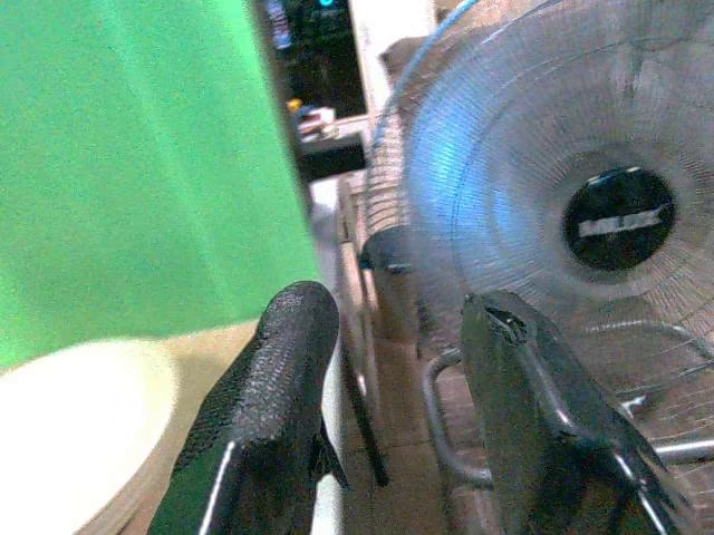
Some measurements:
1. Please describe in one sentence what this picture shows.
Two dark gripper fingers extend into a slightly blurred scene with a bright green surface and a pale rounded object on the left, and what appears to be a fan with a round wire grille and black centre on the right.
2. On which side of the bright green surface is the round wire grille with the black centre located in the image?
To its right
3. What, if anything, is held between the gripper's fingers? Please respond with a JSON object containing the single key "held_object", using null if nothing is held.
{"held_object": null}
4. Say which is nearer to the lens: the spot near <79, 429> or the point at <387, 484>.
The spot near <79, 429>
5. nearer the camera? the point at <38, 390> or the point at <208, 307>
The point at <38, 390>
